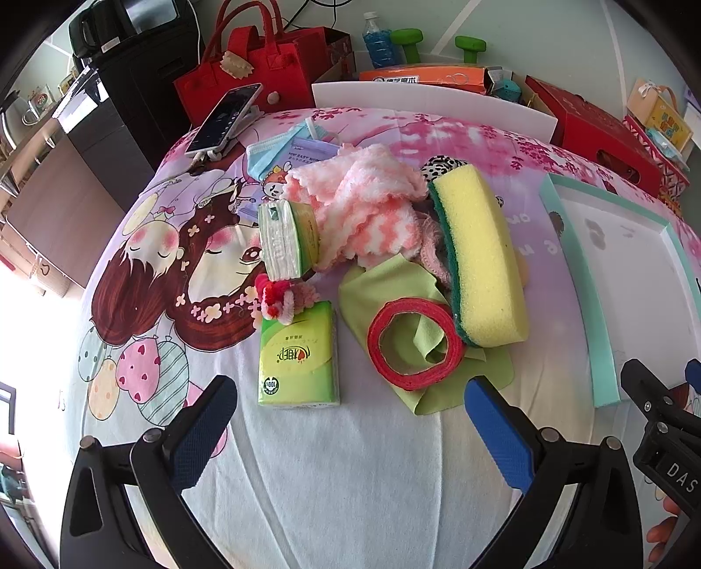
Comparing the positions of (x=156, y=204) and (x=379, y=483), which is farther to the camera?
(x=156, y=204)

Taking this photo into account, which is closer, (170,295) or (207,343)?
(207,343)

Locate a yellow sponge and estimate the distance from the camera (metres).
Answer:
[479, 258], 0.119 metres

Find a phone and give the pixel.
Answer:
(223, 118)

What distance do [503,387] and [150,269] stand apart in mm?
337

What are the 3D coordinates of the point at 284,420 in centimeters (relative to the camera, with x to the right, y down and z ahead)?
(-4.2, 7.8, 16.1)

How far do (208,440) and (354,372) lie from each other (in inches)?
4.24

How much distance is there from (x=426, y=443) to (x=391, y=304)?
0.090 metres

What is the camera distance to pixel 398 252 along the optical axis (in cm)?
16.6

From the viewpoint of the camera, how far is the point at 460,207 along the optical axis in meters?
0.127

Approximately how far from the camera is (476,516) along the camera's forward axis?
0.117m

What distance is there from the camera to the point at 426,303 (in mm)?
140

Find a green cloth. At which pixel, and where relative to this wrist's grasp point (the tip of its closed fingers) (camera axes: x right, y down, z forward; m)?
(394,297), offset (0.028, -0.037, 0.034)

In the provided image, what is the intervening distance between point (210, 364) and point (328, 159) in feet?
0.634

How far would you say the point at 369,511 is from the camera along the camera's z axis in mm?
129

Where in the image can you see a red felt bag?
(258, 65)

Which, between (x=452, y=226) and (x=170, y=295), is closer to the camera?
(x=452, y=226)

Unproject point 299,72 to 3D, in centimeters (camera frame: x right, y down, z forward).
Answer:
(-8.1, -37.5, 31.6)

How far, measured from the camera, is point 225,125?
0.304m

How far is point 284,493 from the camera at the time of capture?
13.9 centimetres

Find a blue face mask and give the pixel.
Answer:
(274, 153)

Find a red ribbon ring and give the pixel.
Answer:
[413, 346]

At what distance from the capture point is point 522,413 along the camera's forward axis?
0.242 feet
